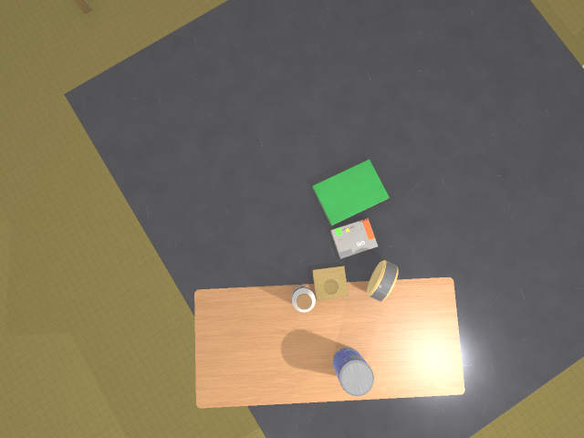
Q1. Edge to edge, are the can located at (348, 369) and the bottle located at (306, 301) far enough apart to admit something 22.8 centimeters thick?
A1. no

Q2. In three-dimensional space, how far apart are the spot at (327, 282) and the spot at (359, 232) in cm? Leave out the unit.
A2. 13.6

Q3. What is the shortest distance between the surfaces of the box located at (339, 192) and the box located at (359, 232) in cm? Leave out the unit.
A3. 0.9

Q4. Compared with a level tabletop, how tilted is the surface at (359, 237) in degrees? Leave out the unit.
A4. 0

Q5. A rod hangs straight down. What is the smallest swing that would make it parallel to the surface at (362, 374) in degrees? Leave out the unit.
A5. 90

